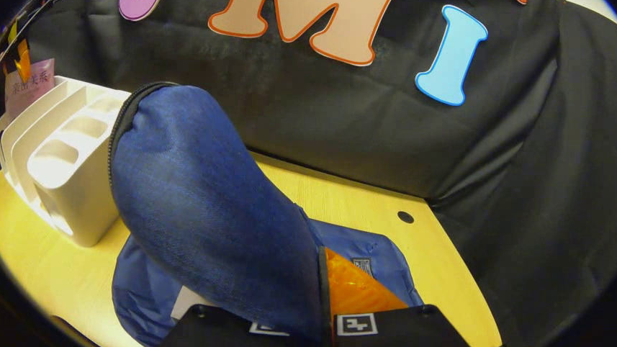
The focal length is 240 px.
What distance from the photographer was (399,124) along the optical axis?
500 mm

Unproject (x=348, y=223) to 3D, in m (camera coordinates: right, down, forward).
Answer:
(0.081, 0.119, 0.465)

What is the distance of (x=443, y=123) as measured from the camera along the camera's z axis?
510 millimetres

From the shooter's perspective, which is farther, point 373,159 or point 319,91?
point 373,159

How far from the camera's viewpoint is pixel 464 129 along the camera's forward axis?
52.5 centimetres

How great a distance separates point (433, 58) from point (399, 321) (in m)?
0.556

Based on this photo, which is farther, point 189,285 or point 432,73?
point 432,73

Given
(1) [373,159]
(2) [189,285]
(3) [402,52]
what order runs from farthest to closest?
(1) [373,159]
(3) [402,52]
(2) [189,285]

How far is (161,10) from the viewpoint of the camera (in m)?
0.283

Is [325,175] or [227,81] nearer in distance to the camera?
[227,81]

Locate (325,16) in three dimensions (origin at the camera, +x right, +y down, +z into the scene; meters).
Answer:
(0.028, -0.329, 0.336)

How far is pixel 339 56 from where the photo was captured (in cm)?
39.6

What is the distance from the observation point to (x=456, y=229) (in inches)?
30.15

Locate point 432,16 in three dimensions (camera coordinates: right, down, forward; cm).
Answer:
(27.8, -39.2, 34.6)

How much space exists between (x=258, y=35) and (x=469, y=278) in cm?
76.2

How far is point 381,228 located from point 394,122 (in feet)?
0.907

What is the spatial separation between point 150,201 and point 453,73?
0.617 meters

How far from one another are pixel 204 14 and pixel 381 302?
52.0cm

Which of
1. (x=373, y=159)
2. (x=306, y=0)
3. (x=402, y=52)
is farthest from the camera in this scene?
(x=373, y=159)

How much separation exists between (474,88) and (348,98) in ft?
1.184

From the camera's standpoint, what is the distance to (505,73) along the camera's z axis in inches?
16.64

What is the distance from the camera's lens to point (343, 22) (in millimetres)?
349

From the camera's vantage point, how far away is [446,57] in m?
0.408
